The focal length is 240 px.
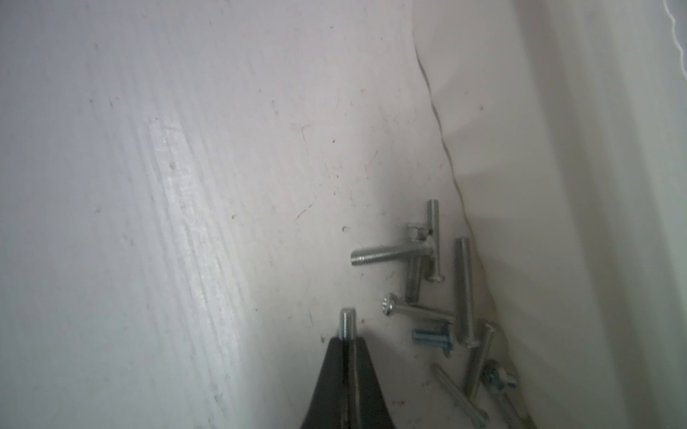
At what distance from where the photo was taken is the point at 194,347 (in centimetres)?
9.1

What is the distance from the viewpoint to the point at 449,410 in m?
0.109

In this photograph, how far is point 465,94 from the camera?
8.7 centimetres

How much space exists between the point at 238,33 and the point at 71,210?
86 millimetres

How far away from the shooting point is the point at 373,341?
10.2 cm

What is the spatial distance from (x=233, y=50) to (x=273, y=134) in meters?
0.034

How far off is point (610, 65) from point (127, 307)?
0.152 metres

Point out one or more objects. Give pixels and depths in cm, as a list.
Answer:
- screw (346,321): 9.8 cm

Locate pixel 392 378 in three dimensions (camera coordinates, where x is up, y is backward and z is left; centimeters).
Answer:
(-6.7, -10.4, -2.1)

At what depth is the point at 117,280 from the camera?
87 mm

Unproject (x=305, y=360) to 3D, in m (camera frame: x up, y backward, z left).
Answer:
(-0.056, -0.097, 0.015)

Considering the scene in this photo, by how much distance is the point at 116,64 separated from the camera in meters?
0.087

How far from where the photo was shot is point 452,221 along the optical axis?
0.355 feet

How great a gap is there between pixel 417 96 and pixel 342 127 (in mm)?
36

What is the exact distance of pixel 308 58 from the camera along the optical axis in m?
0.098
